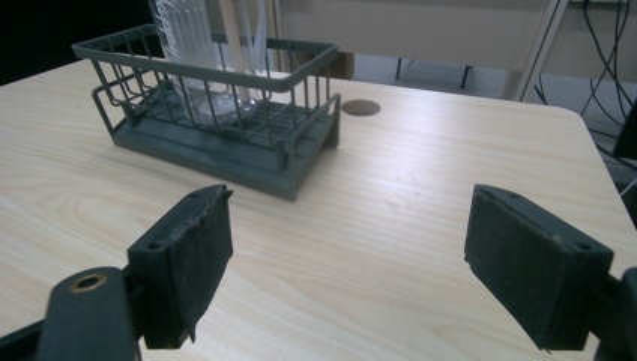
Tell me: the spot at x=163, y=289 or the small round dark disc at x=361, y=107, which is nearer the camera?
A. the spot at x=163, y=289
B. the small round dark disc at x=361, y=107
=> A.
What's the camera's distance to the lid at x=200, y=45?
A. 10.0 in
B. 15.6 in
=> A.
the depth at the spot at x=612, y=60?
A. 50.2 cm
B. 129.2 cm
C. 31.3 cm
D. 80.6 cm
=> B.
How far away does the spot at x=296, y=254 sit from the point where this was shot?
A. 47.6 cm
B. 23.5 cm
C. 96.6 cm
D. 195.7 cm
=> B.
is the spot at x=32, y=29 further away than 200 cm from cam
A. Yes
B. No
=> B.
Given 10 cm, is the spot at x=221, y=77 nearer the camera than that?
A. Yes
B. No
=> B.
